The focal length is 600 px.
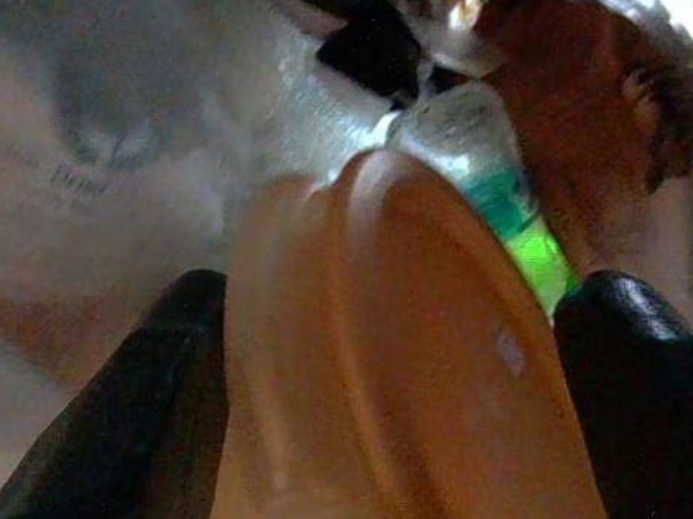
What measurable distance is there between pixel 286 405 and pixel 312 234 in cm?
2.4

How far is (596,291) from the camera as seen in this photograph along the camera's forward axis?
3.31 inches

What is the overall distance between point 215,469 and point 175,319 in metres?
0.020

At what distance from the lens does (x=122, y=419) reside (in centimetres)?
6.2

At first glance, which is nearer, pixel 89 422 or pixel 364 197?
pixel 89 422

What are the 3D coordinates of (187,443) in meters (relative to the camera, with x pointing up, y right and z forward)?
(-0.021, -0.018, 0.068)

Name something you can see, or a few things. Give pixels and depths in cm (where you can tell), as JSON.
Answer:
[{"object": "green-labelled bottle", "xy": [486, 169]}, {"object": "orange tub", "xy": [390, 409], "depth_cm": 7.5}]

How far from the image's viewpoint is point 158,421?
0.205 feet

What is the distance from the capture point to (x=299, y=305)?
79 millimetres

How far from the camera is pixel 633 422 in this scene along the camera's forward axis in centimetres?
7.1

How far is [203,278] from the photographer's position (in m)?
0.085

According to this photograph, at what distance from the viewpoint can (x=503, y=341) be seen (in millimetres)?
133

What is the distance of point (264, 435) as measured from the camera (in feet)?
0.241

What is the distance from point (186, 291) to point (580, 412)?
2.34 inches

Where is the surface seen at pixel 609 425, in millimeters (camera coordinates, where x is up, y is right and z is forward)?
(-22, 35, 77)

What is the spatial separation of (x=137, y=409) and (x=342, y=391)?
0.024 meters

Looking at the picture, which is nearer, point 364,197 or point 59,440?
point 59,440
